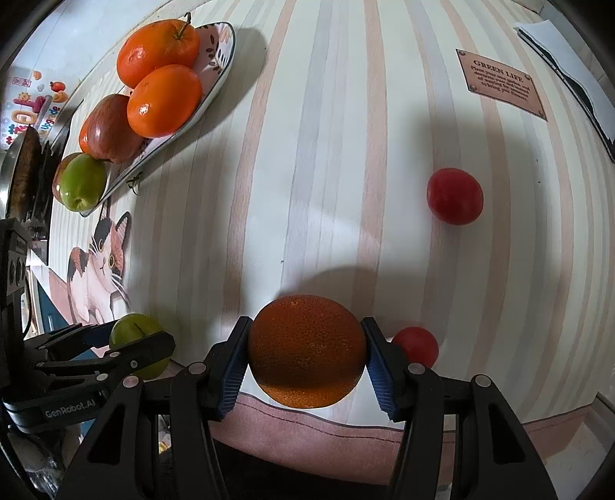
distance camera to the point at <445, 108>:
10.6cm.
the point at <212, 101> camera distance:
15.3cm.
estimated 3D distance, the point at <298, 98> to the point at <375, 87>:
5.2cm.
